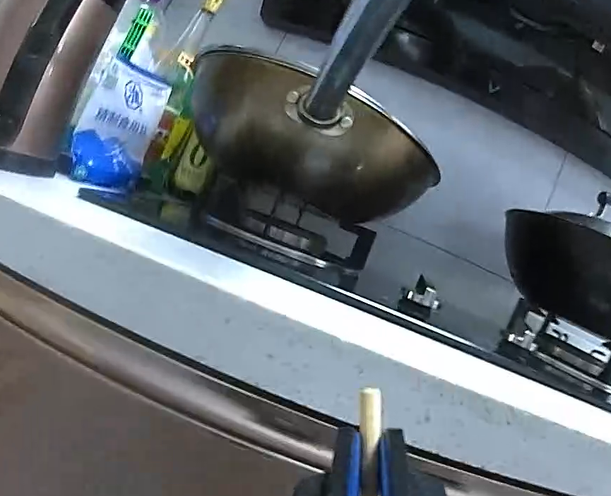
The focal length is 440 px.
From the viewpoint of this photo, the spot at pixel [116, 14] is 386 millimetres away.
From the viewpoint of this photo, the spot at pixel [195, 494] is 234 millimetres away.
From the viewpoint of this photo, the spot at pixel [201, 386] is 228 millimetres away.
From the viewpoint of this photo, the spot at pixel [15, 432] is 253 millimetres away.
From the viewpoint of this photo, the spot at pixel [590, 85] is 615 millimetres away.
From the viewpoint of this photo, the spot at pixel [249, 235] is 444 millimetres away.
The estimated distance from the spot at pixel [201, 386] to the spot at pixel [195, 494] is 77 millimetres.
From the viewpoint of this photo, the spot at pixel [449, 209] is 772 millimetres away.
